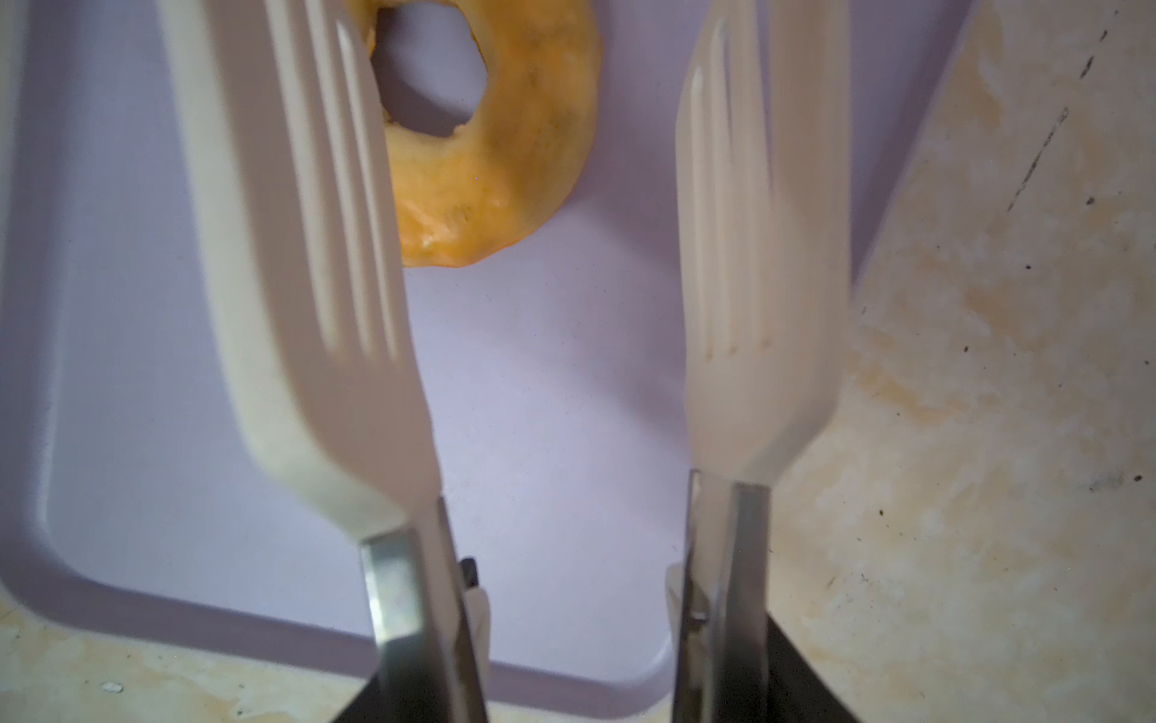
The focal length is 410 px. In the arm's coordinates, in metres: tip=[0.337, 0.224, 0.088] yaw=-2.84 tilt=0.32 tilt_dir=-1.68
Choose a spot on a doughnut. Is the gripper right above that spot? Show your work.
Doughnut: at (501, 157)
Going straight down, the gripper lands at: (557, 454)
Error right in the image ≈ -0.017 m
Error up in the image ≈ 0.099 m
Image right, in the arm's axes = (cos(yaw), sin(yaw)) = (cos(-2.84), sin(-2.84)) = (-0.955, -0.297)
Image up, in the arm's axes = (-sin(yaw), cos(yaw)) = (0.297, -0.955)
Move = error right × image right + error up × image up = -0.017 × (-0.955, -0.297) + 0.099 × (0.297, -0.955) = (0.046, -0.089) m
Target = tip + move = (0.337, 0.224) + (0.046, -0.089) = (0.383, 0.135) m
Distance to move = √(0.046² + (-0.089)²) = 0.100 m
Lined up (within 0.02 m)? 0.100 ≥ 0.02, so no
